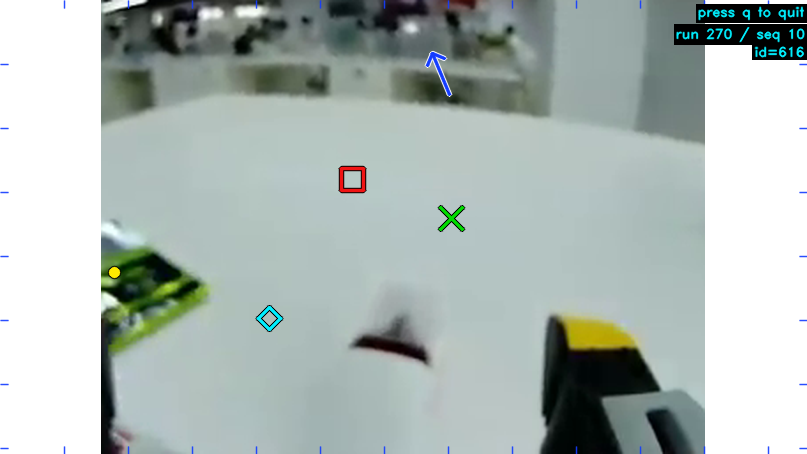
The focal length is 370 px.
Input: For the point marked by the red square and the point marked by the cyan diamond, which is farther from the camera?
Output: It would be the point marked by the red square.
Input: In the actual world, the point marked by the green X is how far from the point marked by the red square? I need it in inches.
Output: Somewhere around 5.3 inches.
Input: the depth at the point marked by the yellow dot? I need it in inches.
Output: I'd say 8.4 inches.
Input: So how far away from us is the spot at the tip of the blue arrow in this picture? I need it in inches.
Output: Roughly 122.9 inches.
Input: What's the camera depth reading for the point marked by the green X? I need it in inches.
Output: It's about 14.1 inches away.
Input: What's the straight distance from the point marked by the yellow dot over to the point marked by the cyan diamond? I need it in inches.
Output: Somewhere around 5.0 inches.
